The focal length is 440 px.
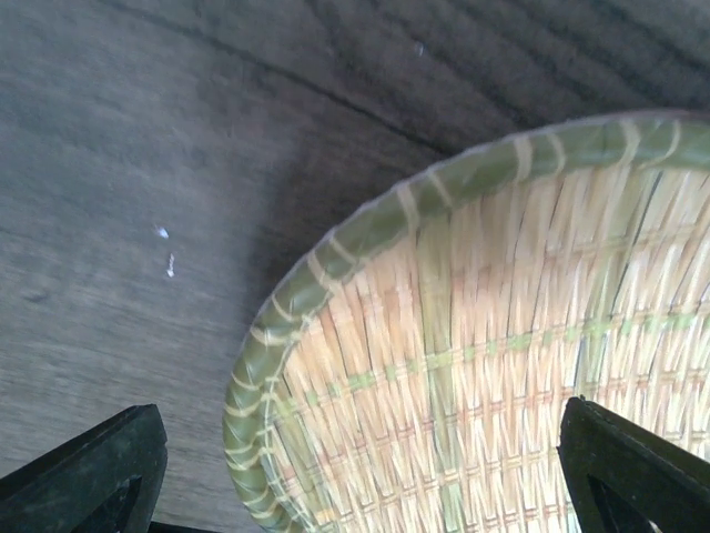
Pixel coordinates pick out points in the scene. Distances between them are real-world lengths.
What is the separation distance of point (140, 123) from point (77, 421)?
0.359 ft

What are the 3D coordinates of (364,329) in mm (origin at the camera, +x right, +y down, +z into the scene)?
(1, 16, 115)

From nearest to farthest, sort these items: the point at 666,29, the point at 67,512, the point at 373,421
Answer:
the point at 67,512 → the point at 666,29 → the point at 373,421

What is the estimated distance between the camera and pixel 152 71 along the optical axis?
0.330 ft

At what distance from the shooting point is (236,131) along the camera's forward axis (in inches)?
4.26

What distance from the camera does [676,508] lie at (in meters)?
0.06

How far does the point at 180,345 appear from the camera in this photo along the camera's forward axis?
139 mm

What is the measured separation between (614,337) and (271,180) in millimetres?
110

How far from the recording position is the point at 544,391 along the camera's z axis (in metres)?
0.14

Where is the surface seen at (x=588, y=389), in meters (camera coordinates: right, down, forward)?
(0.074, 0.039, 0.140)

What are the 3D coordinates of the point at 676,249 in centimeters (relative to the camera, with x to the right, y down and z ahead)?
(8.5, -0.6, 11.5)

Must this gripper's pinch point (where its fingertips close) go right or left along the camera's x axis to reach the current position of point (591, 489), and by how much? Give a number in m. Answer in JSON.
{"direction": "right", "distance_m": 0.044}

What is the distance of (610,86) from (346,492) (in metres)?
0.14

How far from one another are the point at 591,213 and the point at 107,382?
0.15 meters

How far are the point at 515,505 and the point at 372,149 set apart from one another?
138mm

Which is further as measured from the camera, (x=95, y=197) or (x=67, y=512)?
(x=95, y=197)

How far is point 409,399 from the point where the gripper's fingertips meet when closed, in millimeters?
41

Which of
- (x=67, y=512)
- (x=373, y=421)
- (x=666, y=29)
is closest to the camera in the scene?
(x=67, y=512)

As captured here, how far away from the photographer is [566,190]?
0.10 m

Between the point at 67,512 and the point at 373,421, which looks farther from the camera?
the point at 373,421

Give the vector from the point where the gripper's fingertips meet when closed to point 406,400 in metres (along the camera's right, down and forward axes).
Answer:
(0.014, 0.005, 0.038)

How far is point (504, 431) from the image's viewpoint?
0.14 metres

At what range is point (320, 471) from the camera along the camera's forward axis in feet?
0.44

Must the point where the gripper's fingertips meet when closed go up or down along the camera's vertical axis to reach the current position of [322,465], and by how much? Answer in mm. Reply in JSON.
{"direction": "down", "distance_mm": 26}

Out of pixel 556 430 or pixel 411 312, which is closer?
pixel 411 312

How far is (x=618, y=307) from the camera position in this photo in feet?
0.41

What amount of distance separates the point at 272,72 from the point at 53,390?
4.96 inches
